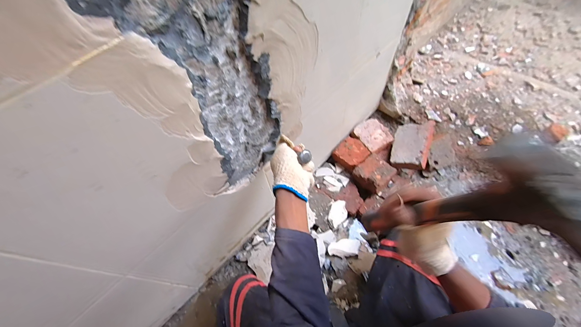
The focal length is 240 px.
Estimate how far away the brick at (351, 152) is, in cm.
89.1
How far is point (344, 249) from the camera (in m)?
0.770
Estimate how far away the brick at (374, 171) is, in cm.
84.0
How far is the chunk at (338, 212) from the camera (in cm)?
82.1
